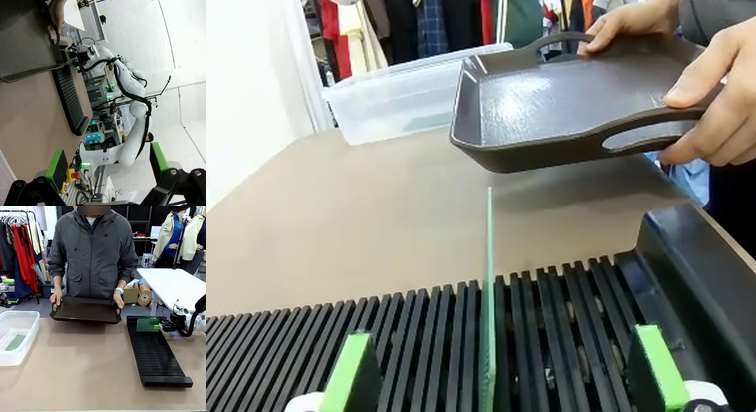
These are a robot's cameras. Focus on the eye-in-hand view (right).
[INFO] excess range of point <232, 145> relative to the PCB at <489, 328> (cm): 167.3
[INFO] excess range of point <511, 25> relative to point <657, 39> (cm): 114.0
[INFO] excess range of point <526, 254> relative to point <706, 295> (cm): 15.8
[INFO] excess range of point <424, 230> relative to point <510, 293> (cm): 13.7
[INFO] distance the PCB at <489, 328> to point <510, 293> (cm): 4.3
